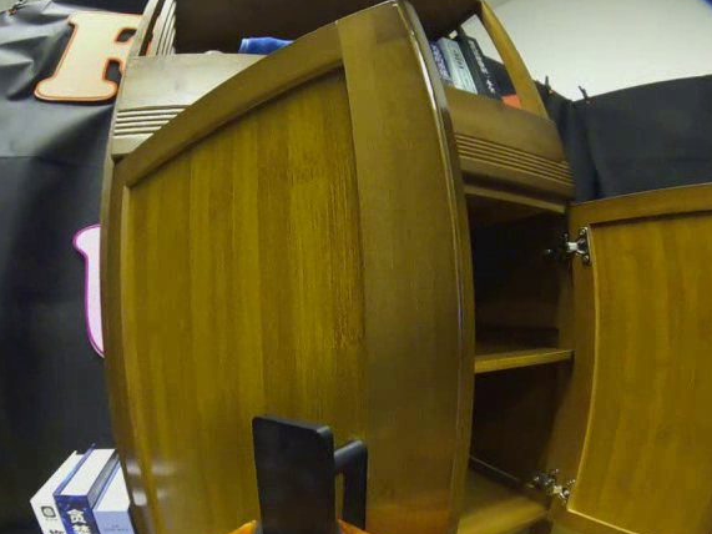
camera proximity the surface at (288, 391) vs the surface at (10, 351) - The surface at (288, 391).
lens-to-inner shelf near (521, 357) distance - 41.1 centimeters.
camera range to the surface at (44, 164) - 51.5 centimeters.
